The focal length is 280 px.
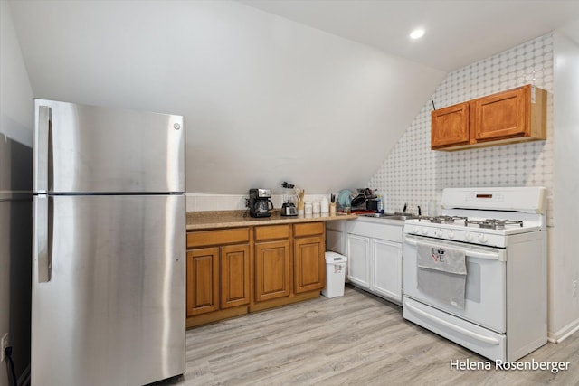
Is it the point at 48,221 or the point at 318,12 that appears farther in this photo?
the point at 318,12

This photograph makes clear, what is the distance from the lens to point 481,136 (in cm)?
251

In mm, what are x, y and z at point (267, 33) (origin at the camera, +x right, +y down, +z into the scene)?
(-175, -1259, 2227)

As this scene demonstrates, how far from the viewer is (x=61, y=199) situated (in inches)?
59.3

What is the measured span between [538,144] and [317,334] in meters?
2.48

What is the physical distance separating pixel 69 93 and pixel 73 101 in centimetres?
6

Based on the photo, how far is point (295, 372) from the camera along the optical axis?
1.92 metres

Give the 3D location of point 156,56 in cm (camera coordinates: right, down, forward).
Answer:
(-101, -103, 212)

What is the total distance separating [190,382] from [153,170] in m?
1.39

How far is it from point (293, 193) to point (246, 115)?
52.6 inches

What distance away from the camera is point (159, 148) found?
1.72 meters

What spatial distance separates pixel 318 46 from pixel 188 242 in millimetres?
2057

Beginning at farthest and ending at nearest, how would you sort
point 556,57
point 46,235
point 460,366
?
point 556,57
point 460,366
point 46,235

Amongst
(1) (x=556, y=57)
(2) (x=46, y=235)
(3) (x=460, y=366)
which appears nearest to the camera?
(2) (x=46, y=235)

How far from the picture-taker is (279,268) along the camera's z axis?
2943 mm

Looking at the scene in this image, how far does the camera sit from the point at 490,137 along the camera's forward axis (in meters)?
2.45

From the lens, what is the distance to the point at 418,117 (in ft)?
11.6

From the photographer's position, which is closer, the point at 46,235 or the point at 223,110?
the point at 46,235

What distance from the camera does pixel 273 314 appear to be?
9.27ft

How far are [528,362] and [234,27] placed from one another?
3261 mm

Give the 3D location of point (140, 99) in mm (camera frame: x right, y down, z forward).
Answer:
(-1228, -769, 2324)

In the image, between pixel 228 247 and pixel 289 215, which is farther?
pixel 289 215

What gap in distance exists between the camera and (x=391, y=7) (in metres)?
2.04
